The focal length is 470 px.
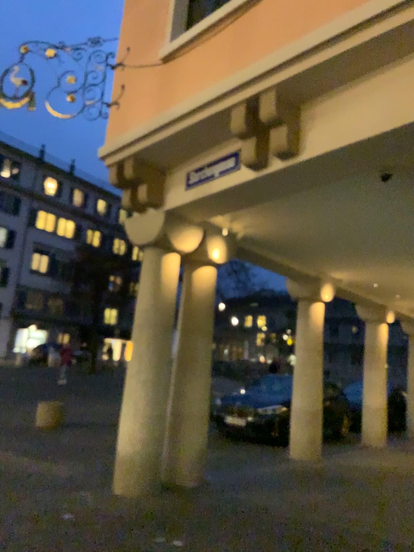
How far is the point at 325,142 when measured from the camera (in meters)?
3.48

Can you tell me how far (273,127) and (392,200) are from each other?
5.06 ft

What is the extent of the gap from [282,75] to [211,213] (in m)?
1.79

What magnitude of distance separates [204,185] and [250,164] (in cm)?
75

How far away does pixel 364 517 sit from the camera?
440 centimetres

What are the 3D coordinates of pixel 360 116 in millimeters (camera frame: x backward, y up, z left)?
(-3301, 1087, -1089)

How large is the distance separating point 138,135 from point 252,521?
3848 mm

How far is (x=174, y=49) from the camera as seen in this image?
15.6 feet

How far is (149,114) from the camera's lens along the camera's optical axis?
483 cm

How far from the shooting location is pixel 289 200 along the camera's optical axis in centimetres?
452

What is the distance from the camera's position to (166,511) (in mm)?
4336

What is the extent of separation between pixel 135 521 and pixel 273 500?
154cm

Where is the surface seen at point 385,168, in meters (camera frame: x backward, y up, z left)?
(-3.72, 0.81, -1.44)

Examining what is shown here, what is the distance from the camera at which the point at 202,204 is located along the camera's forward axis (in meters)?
4.80

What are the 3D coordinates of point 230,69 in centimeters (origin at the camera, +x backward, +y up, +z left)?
(-390, 168, -21)

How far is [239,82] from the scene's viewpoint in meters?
3.69

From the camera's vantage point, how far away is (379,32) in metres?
2.93
